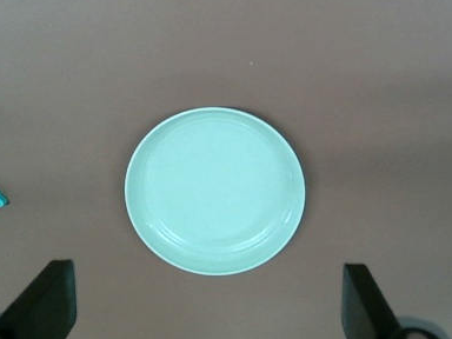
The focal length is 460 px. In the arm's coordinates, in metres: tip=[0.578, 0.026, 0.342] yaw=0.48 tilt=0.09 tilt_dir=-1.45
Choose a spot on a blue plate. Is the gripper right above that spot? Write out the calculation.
Blue plate: pixel (214, 185)
Spot straight below the gripper: (239, 100)
Gap right in the image ≈ -0.029 m
Gap up in the image ≈ -0.097 m
Image right, in the arm's axes = (cos(yaw), sin(yaw)) = (cos(0.48), sin(0.48)) = (0.887, 0.462)
Image up, in the arm's axes = (-sin(yaw), cos(yaw)) = (-0.462, 0.887)
Move = gap right * image right + gap up * image up = -0.029 * (0.887, 0.462) + (-0.097) * (-0.462, 0.887) = (0.019, -0.099) m
Goal = tip + move = (0.578, 0.026) + (0.019, -0.099) = (0.597, -0.073) m
Distance to move = sqrt(0.019^2 + (-0.099)^2) = 0.101 m
Lined up (within 0.02 m)? 0.101 >= 0.02, so no
